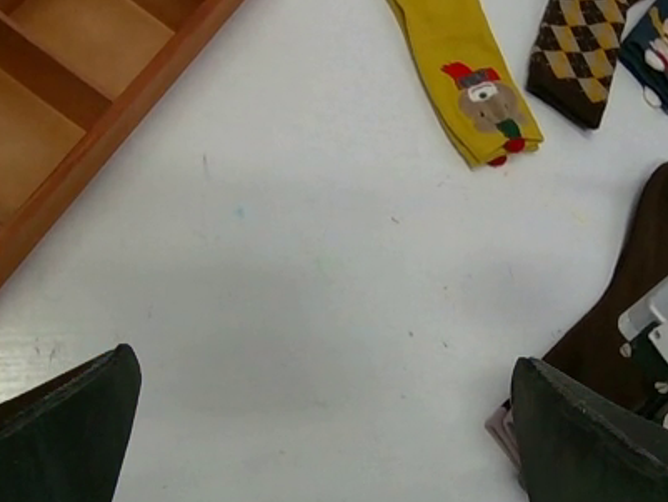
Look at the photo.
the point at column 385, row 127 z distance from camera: 450 mm
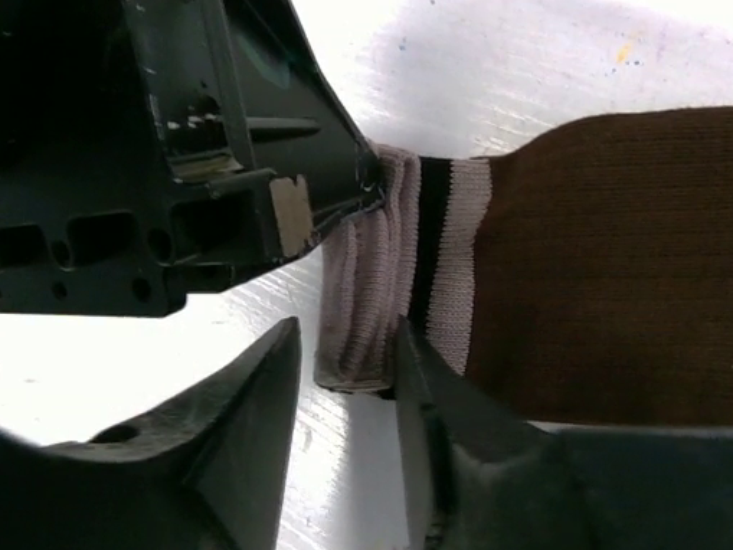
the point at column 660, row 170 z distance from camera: 143 mm
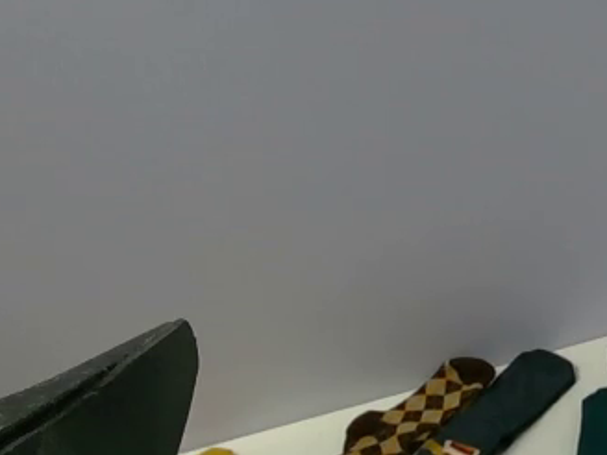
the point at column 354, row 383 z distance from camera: 883 mm
